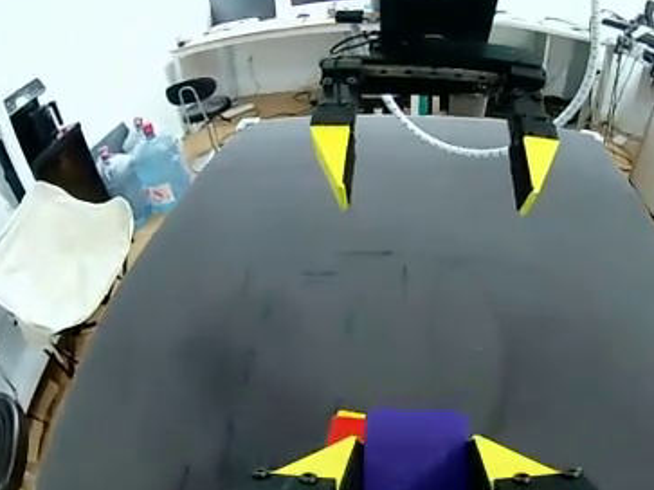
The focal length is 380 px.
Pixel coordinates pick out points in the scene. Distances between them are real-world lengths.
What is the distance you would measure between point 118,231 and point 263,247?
101.3 centimetres

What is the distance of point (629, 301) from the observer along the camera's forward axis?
0.961 feet

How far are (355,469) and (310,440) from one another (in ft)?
0.626

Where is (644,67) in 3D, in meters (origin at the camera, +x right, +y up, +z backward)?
(1.666, 1.116, -1.413)

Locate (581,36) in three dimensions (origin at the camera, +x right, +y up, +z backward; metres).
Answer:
(1.494, 1.433, -1.772)

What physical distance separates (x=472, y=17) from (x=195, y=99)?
2.116 meters

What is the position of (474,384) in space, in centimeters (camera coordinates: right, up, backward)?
(11.4, -11.0, -26.8)

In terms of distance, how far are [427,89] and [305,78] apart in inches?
126.42

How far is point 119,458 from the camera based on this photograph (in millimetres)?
264

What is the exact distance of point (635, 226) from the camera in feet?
1.226

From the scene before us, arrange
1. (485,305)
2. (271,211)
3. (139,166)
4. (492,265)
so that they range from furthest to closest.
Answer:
(139,166) > (271,211) > (492,265) > (485,305)

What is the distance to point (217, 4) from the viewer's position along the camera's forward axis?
2.707 meters

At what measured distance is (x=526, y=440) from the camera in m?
0.223

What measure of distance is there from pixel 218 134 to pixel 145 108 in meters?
0.628

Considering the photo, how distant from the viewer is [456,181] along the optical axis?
0.482 m

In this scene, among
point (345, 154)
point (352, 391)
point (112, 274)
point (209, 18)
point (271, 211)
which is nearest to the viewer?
point (345, 154)

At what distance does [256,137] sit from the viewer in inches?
26.55

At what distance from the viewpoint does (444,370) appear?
28.4 cm

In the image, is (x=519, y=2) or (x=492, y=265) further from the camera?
(x=519, y=2)

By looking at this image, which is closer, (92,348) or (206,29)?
(92,348)

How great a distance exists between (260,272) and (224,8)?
3.229m

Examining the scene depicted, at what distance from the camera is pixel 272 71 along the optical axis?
123.90 inches
